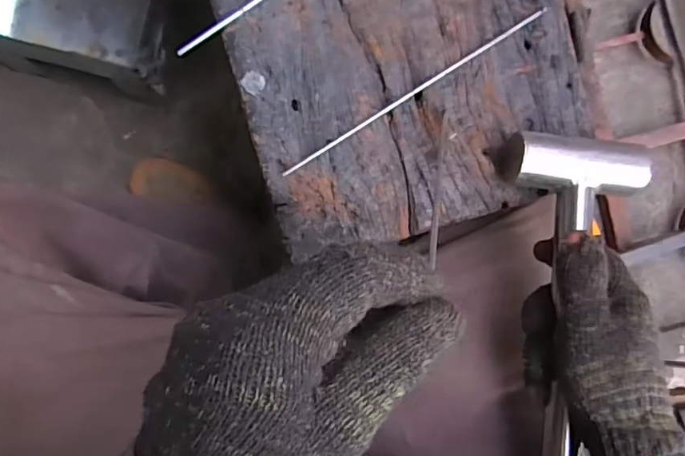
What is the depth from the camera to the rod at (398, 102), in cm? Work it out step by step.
Opposite edges: (283, 175), (548, 9)
True size across the line of sight ≈ 22.5 cm
Size in the image = √((548 - 283)² + (175 - 9)²) = 313 px
Focal length ≈ 520 px
Distance from the camera = focal length × true size / size in the image = 520 × 22.5 / 313 = 37.4 cm
